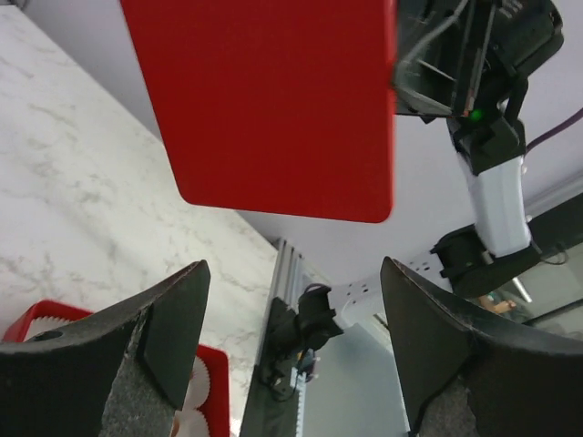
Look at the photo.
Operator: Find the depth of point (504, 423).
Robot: approximately 0.066 meters
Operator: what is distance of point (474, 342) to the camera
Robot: approximately 0.073 meters
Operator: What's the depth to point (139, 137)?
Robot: approximately 0.711 meters
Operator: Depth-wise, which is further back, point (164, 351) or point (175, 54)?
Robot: point (175, 54)
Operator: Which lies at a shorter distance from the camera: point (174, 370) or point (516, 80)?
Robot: point (174, 370)
